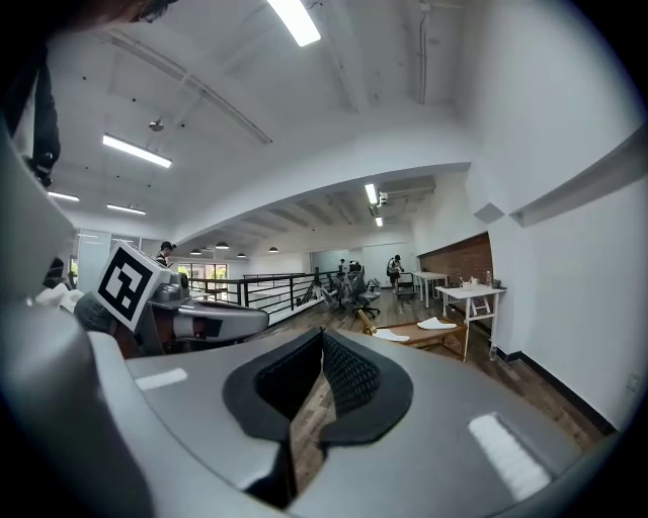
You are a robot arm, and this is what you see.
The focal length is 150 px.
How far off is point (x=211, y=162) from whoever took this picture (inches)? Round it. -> 107 inches.
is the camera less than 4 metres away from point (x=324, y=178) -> Yes.
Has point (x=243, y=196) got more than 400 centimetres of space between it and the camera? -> No.
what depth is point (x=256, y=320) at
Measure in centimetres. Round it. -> 15 centimetres.
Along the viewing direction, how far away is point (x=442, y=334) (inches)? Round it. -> 28 inches.
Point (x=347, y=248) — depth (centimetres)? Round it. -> 571 centimetres.
